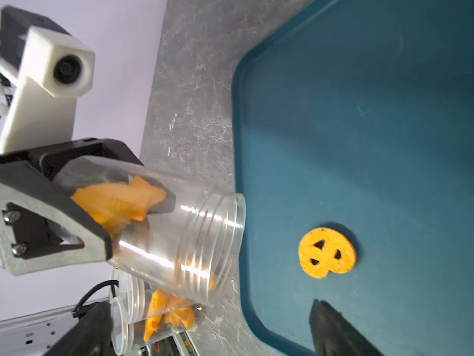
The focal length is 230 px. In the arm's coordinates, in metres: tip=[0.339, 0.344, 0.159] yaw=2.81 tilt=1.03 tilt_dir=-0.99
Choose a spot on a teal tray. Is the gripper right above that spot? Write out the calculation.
Teal tray: pixel (383, 99)
Going straight down, the gripper lands at: (356, 267)
Offset right in the picture ≈ 0.023 m
Offset up in the picture ≈ 0.119 m
Picture right, in the arm's axes = (cos(yaw), sin(yaw)) = (cos(2.81), sin(2.81)) = (-0.946, 0.326)
Picture up, in the arm's axes = (-sin(yaw), cos(yaw)) = (-0.326, -0.946)
Move = offset right × picture right + offset up × picture up = 0.023 × (-0.946, 0.326) + 0.119 × (-0.326, -0.946) = (-0.061, -0.105) m
Target = tip + move = (0.339, 0.344) + (-0.061, -0.105) = (0.278, 0.239) m
Distance to move = √((-0.061)² + (-0.105)²) = 0.121 m
Lined up (within 0.02 m)? 0.121 ≥ 0.02, so no
